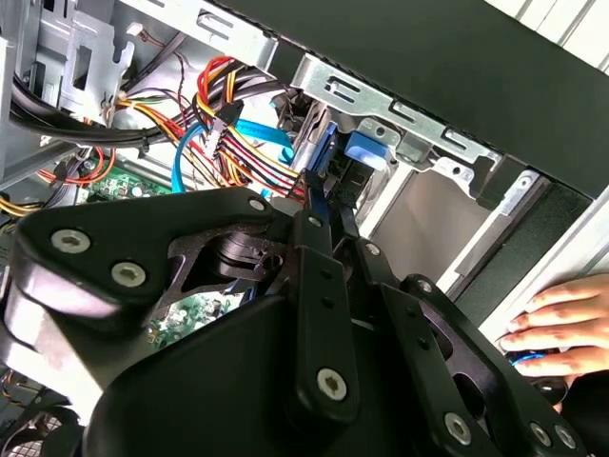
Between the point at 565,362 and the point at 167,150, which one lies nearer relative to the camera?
the point at 167,150

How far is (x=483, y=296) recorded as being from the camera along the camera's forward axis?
16.2 cm

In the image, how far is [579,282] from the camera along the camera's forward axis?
362mm

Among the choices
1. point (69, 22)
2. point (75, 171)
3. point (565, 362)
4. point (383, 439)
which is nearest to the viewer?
point (383, 439)

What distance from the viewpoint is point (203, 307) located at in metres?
0.373

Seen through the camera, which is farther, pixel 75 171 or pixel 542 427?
pixel 75 171

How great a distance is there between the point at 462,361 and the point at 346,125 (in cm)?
9.5

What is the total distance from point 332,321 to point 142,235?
4.3cm

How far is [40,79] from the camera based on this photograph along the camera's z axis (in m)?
0.283

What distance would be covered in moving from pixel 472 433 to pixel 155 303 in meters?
0.062

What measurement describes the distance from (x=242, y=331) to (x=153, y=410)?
0.024 metres

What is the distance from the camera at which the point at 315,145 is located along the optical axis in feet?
0.528

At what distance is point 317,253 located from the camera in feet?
0.329

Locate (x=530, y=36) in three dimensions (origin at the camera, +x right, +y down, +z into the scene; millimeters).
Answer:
(72, -60, 117)

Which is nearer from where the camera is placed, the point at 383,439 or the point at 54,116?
the point at 383,439

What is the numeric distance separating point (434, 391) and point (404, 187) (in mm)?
260

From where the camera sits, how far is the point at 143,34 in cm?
27.1

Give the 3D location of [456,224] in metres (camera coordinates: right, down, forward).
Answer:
(0.083, -0.001, 0.203)

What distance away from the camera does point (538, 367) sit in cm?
36.2

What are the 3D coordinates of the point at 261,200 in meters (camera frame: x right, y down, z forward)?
(-0.012, -0.008, 0.114)

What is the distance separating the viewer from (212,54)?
27.8 centimetres

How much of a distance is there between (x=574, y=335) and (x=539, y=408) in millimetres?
332

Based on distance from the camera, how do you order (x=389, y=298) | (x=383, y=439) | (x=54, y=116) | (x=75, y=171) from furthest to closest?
(x=75, y=171), (x=54, y=116), (x=389, y=298), (x=383, y=439)
